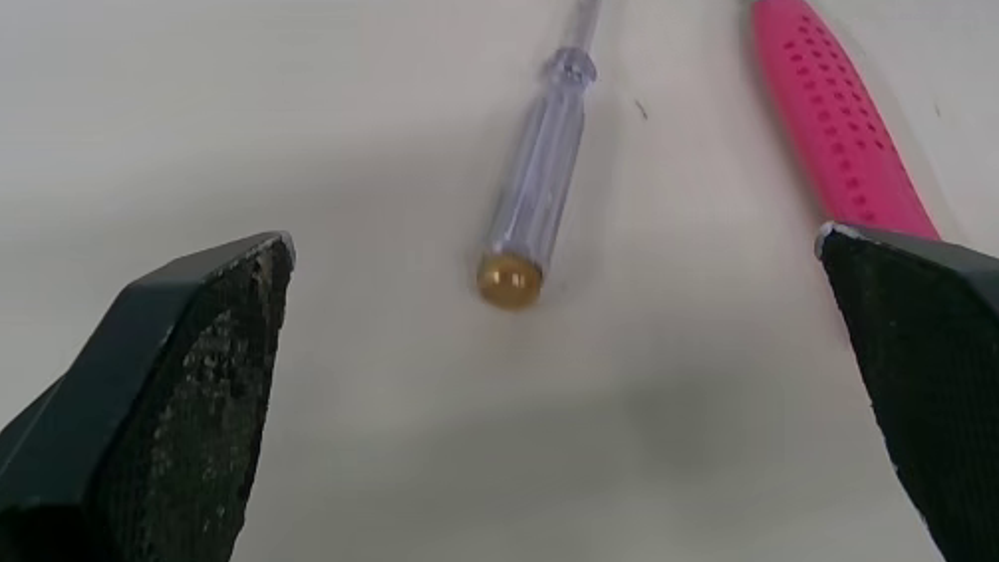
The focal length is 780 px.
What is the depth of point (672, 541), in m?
0.110
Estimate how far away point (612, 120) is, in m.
0.170
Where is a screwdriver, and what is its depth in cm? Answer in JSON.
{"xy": [509, 277], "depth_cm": 14.0}
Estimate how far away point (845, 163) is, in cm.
15.4
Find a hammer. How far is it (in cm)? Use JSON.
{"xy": [835, 128], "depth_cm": 15.9}
